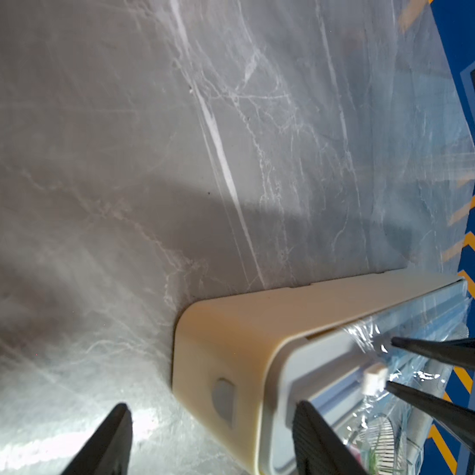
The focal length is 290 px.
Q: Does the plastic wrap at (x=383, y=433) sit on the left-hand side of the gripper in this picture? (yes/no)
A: no
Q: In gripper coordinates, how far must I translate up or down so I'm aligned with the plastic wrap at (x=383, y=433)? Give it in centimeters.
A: You'd move 16.8 centimeters down.
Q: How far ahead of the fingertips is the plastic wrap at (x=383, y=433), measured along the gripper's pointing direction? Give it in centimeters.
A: 10.4 centimeters in the pointing direction.
